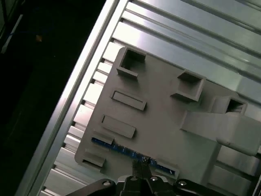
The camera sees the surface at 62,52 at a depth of 42.6 in.
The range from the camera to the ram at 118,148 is 9.9 in.
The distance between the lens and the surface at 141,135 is 10.5 in.
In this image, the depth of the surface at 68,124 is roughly 10.8 in.
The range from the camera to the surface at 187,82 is 10.5 in.
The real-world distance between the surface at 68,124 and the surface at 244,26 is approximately 13.8 in.
